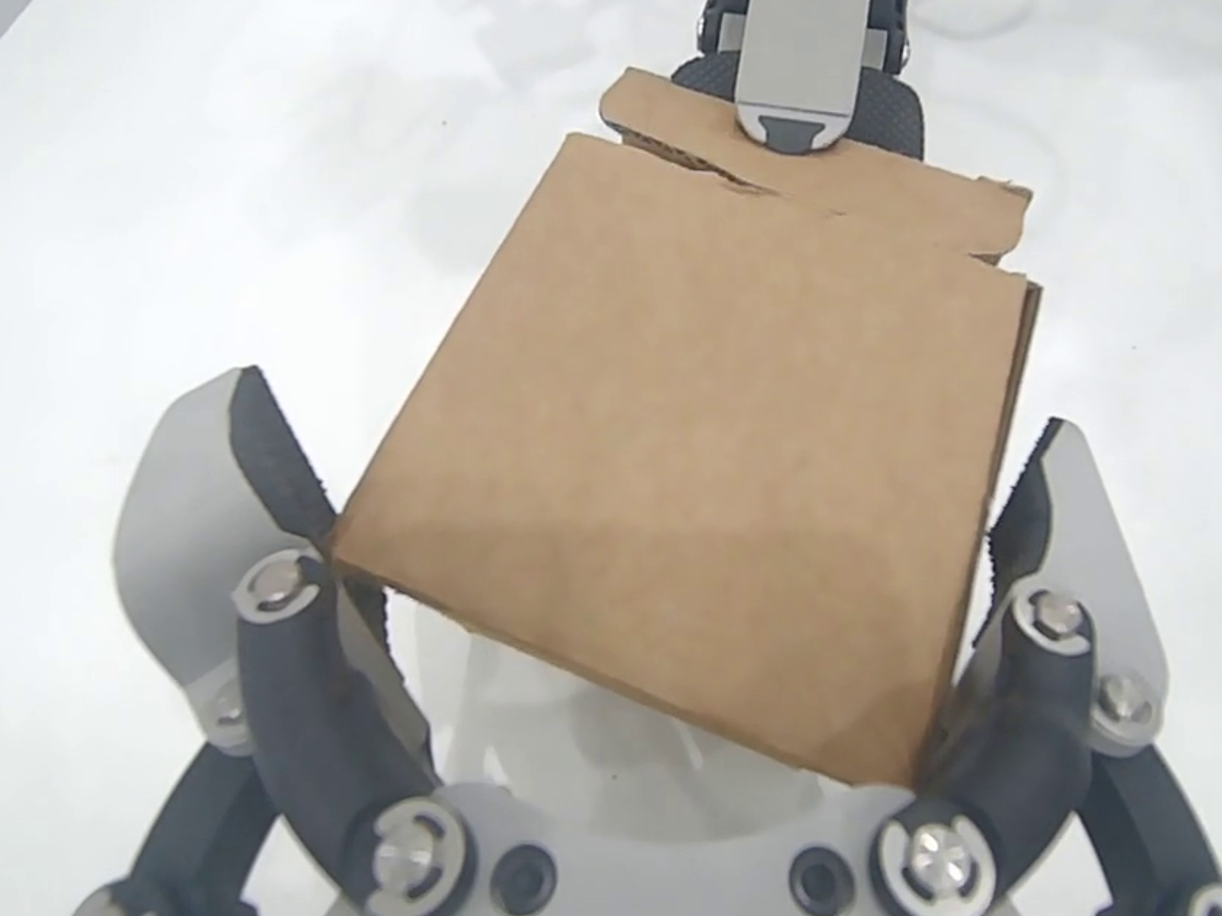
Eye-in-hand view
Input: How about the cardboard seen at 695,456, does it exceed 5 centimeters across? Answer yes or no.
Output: yes
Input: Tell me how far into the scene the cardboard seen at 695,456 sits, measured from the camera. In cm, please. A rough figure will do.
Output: about 10 centimeters
